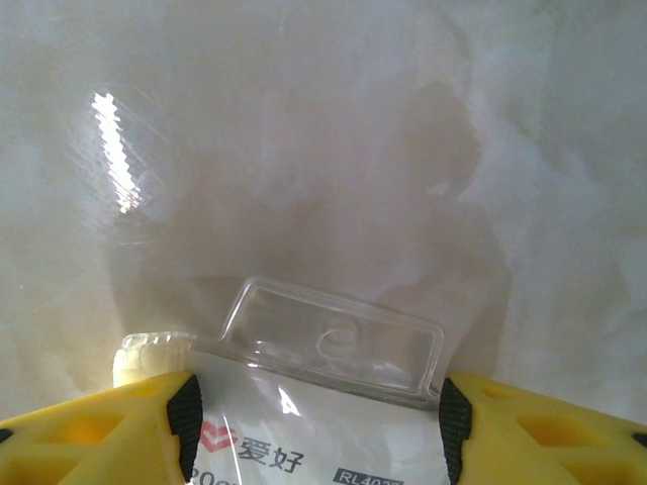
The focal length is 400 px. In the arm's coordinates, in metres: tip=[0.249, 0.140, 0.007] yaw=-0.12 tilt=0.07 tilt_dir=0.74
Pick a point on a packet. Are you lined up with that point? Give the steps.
Packet: pixel (324, 445)
Spot straight below the gripper: (320, 390)
Gap right in the picture ~ 0.001 m
Gap up in the picture ~ -0.014 m
Picture right, in the arm's axes = (cos(yaw), sin(yaw)) = (cos(-0.12), sin(-0.12)) = (0.993, -0.120)
Picture up, in the arm's axes = (-sin(yaw), cos(yaw)) = (0.120, 0.993)
Move = gap right * picture right + gap up * picture up = 0.001 * (0.993, -0.120) + (-0.014) * (0.120, 0.993) = (-0.001, -0.014) m
Goal = tip + move = (0.249, 0.140) + (-0.001, -0.014) = (0.248, 0.126) m
Distance to move = sqrt((-0.001)**2 + (-0.014)**2) = 0.014 m
Lined up (within 0.02 m)? 0.014 < 0.02, so yes
